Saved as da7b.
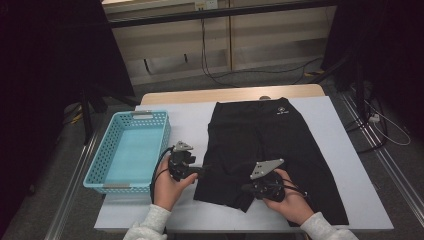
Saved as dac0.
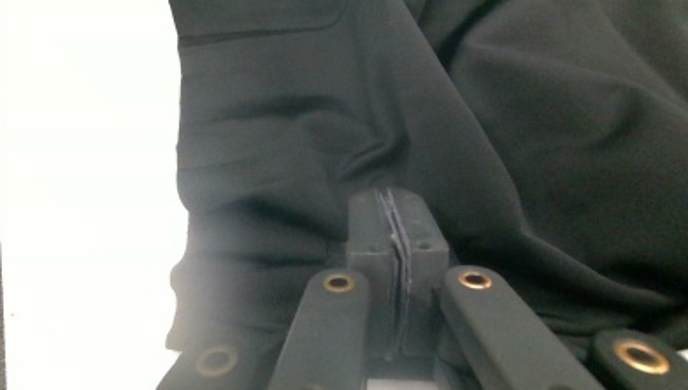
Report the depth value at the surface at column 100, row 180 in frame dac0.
13.9 centimetres
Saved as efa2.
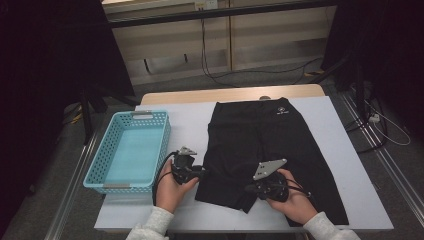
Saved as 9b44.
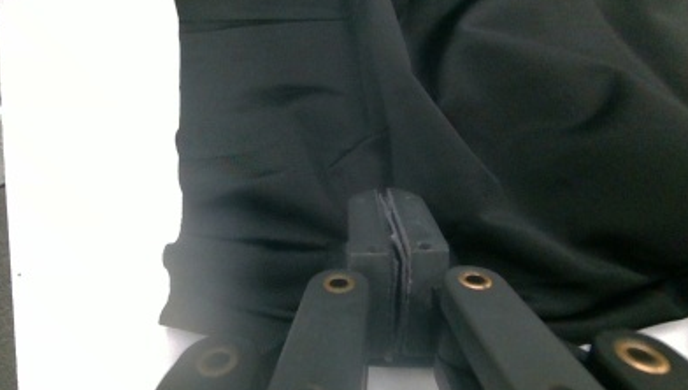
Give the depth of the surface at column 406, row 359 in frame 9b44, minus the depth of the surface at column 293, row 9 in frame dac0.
-8.5 centimetres
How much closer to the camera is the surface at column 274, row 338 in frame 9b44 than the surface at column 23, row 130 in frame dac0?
6.5 centimetres
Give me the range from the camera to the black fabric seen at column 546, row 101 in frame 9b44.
10.9 centimetres
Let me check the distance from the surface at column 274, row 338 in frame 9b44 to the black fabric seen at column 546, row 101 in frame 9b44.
9.9 centimetres
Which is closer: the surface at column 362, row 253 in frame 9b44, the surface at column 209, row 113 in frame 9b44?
The surface at column 362, row 253 in frame 9b44
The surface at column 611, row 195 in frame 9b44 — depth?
9.5 centimetres
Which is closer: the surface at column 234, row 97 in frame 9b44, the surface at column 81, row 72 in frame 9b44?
The surface at column 234, row 97 in frame 9b44
